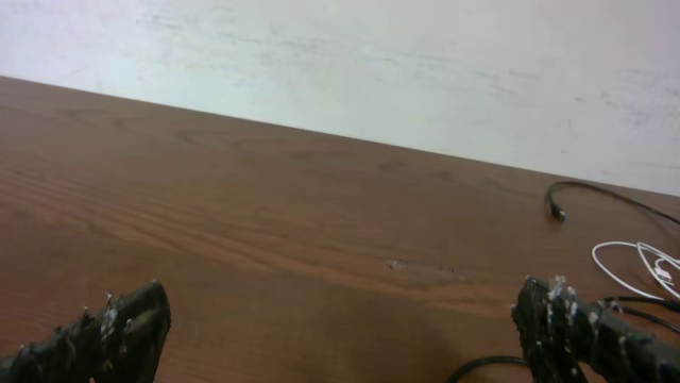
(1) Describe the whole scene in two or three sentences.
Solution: A mostly bare brown wood-grain surface stretches across the view, with a pale, scuffed wall behind it. Black and white cables lie toward the right side. Two dark, rough-looking gripper fingers reach in from the lower corners.
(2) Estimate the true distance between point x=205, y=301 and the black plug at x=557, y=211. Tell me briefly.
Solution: It comes to 18.3 in.
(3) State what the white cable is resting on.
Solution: The white cable is resting on the brown wood-grain surface.
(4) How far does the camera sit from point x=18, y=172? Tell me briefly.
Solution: Its depth is about 16.3 in.
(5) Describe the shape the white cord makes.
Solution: Curved, in loose loops
